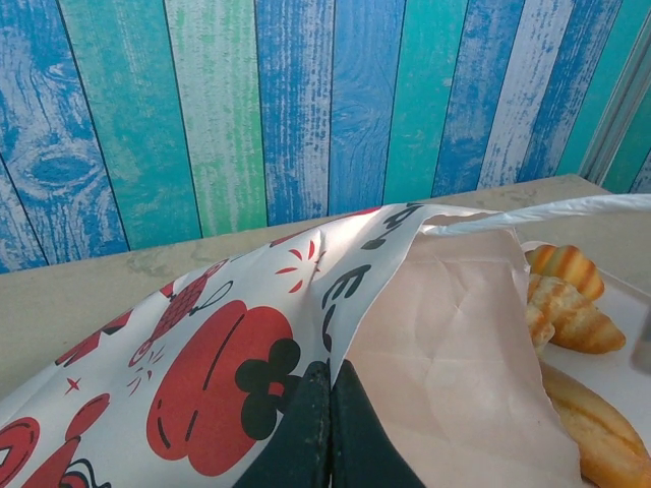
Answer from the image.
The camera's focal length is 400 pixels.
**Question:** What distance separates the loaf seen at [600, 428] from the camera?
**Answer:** Approximately 28.4 cm

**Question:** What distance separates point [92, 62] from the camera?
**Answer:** Approximately 40.7 cm

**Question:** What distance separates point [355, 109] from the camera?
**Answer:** Approximately 54.3 cm

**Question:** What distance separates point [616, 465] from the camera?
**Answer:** Approximately 27.1 cm

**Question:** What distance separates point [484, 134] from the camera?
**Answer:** Approximately 64.9 cm

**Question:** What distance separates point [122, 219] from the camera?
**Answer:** Approximately 50.3 cm

